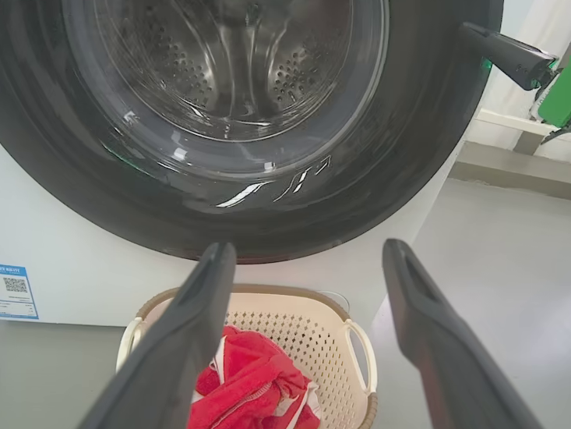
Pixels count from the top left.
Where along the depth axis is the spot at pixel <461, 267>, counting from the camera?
It's about 35.7 in away.
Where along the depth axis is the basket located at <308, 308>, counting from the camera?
It's about 22.1 in away.
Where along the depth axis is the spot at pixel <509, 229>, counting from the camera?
It's about 43.4 in away.
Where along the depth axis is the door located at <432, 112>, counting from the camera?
It's about 14.4 in away.
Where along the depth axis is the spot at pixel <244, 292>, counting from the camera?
It's about 21.3 in away.
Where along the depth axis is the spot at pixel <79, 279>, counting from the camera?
It's about 20.5 in away.
